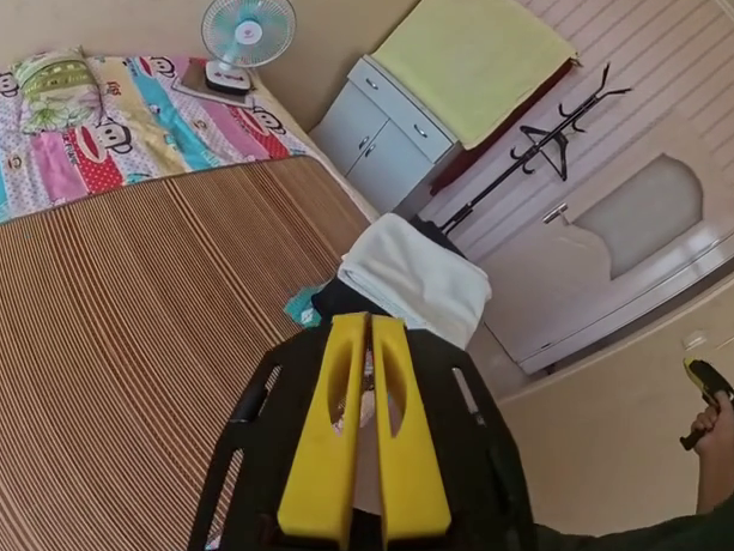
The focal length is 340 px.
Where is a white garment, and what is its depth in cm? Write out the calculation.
Pixel: (418, 283)
Edges: (357, 242), (479, 320)
Size in pixels = √((479 − 357)² + (320 − 242)²) = 145 px
True size ≈ 35.2 cm
Depth = focal length × true size / size in pixels = 340 × 35.2 / 145 = 82.5 cm
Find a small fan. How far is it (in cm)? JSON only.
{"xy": [262, 30], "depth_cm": 90.9}
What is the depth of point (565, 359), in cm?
227.0
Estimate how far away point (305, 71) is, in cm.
159.4
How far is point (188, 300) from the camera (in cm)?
66.0
